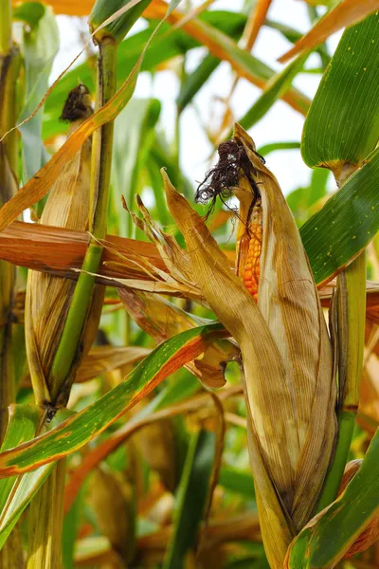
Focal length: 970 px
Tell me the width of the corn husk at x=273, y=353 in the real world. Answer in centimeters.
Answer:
5.7 cm
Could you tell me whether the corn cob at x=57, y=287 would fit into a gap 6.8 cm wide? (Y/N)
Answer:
Y
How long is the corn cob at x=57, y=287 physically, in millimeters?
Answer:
238 mm
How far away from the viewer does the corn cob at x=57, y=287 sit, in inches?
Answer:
28.3 in
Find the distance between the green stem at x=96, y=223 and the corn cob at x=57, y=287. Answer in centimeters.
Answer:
5.9 cm
